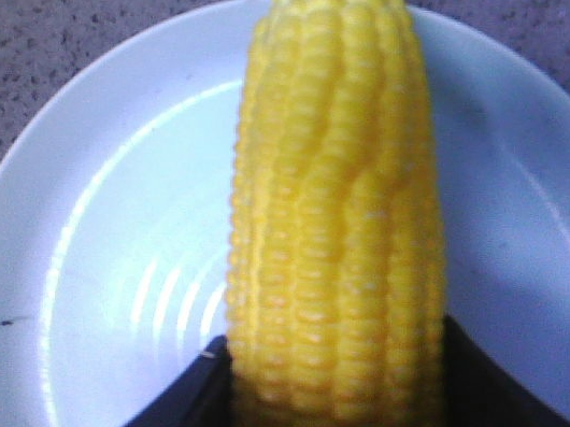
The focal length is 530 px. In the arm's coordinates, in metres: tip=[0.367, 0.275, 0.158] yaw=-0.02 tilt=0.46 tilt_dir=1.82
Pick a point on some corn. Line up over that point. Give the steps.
Corn: at (336, 290)
Spot straight below the gripper: (342, 372)
Offset right in the image ≈ 0.002 m
Offset up in the image ≈ 0.019 m
Image right, in the arm's axes = (cos(yaw), sin(yaw)) = (cos(-0.02), sin(-0.02)) = (1.000, -0.020)
Image up, in the arm's axes = (-sin(yaw), cos(yaw)) = (0.020, 1.000)
Move = offset right · image right + offset up · image up = 0.002 · (1.000, -0.020) + 0.019 · (0.020, 1.000) = (0.002, 0.019) m
New position = tip + move = (0.367, 0.275) + (0.002, 0.019) = (0.369, 0.294) m
Length of the move = √(0.002² + 0.019²) = 0.019 m
Already lined up (within 0.02 m)? 0.019 < 0.02, so yes
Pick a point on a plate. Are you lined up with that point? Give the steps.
Plate: at (109, 224)
Spot straight below the gripper: (342, 372)
Offset right in the image ≈ -0.070 m
Offset up in the image ≈ 0.038 m
Image right, in the arm's axes = (cos(yaw), sin(yaw)) = (cos(-0.02), sin(-0.02)) = (1.000, -0.020)
Image up, in the arm's axes = (-sin(yaw), cos(yaw)) = (0.020, 1.000)
Move = offset right · image right + offset up · image up = -0.070 · (1.000, -0.020) + 0.038 · (0.020, 1.000) = (-0.069, 0.039) m
New position = tip + move = (0.367, 0.275) + (-0.069, 0.039) = (0.298, 0.314) m
Length of the move = √((-0.069)² + 0.039²) = 0.079 m
Lined up (within 0.02 m)? 0.079 ≥ 0.02, so no
